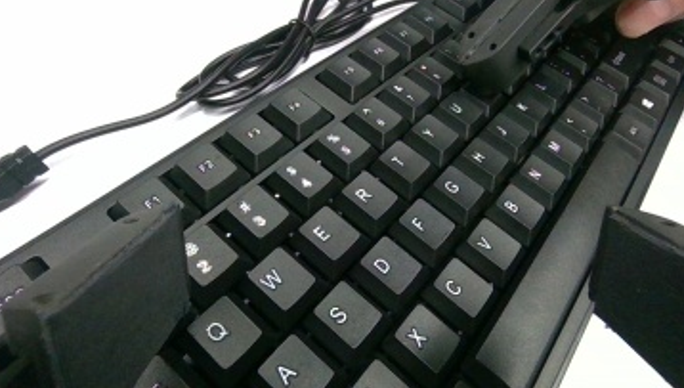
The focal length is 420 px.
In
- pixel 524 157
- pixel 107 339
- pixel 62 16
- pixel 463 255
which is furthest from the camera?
pixel 62 16

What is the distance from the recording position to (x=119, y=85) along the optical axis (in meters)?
0.167

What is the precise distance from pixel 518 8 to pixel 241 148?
11.2 centimetres

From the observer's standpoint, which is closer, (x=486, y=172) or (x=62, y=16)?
(x=486, y=172)

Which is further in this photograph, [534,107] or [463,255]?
[534,107]

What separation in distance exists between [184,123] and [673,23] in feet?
0.876

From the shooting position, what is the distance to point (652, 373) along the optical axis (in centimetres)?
12.5

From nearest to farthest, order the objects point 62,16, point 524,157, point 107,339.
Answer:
point 107,339 → point 524,157 → point 62,16

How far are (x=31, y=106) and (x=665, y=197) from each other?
255 mm

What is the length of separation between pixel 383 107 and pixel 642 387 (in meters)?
0.120

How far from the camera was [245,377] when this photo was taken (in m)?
0.097

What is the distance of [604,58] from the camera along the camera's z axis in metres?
0.196

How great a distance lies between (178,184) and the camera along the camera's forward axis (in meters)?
0.124

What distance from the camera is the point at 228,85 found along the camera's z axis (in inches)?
6.32

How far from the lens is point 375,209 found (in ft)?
0.408

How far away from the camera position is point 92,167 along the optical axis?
0.143m

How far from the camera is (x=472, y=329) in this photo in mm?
110

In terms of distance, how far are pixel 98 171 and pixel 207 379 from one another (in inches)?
3.42

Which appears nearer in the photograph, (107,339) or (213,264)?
(107,339)

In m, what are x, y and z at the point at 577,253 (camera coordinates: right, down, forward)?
(0.075, 0.019, 0.129)

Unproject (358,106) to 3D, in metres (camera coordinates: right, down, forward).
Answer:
(0.006, -0.032, 0.152)

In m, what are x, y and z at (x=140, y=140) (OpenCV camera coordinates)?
(-0.074, -0.020, 0.153)

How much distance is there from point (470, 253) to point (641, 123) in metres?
0.110
